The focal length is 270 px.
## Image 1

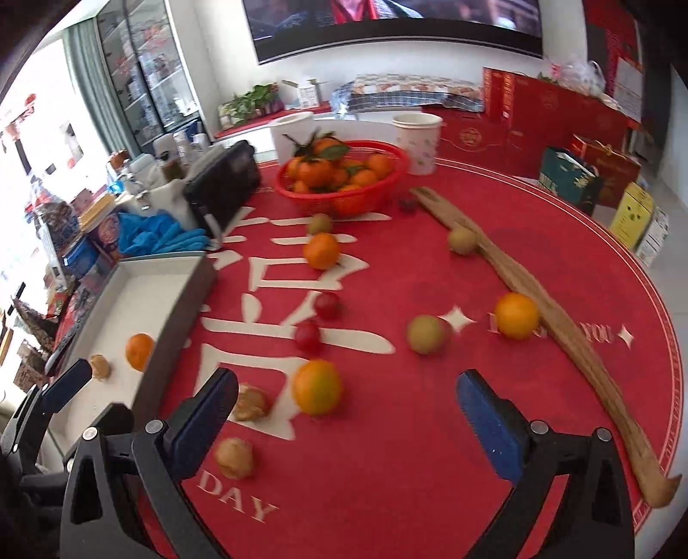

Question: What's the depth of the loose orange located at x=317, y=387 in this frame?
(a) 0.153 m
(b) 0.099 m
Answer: (a)

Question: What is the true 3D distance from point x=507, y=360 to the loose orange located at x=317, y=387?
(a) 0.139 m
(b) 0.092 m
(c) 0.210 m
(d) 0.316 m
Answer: (a)

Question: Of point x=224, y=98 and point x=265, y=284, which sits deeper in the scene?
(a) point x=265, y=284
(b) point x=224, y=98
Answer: (b)

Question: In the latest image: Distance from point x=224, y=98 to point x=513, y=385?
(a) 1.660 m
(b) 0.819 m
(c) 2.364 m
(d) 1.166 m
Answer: (c)

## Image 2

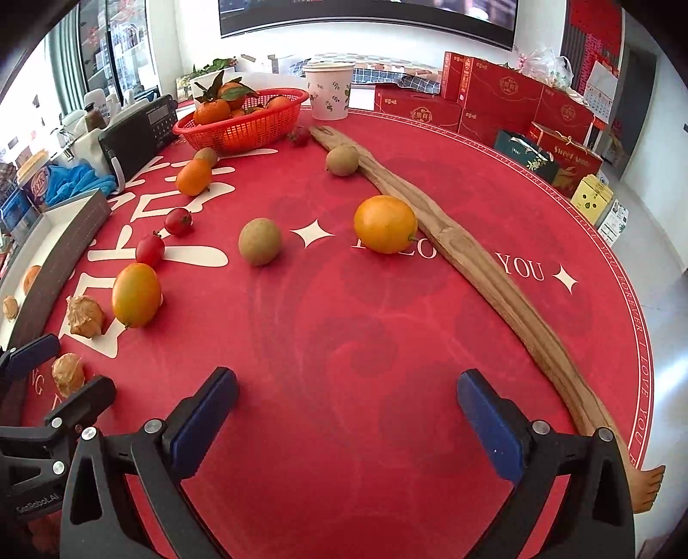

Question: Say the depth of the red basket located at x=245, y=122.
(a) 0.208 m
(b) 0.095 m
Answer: (a)

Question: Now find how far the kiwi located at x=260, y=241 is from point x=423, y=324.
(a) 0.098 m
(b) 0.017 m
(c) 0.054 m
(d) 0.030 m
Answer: (a)

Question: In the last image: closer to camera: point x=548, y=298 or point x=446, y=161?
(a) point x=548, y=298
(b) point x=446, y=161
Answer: (a)

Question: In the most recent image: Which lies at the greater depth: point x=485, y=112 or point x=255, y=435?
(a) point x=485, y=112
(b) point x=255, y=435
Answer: (a)

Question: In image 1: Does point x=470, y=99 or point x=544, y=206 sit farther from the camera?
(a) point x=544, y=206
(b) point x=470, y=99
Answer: (b)

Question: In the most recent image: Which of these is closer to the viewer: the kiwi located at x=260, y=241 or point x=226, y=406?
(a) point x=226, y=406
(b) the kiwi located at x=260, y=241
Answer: (a)

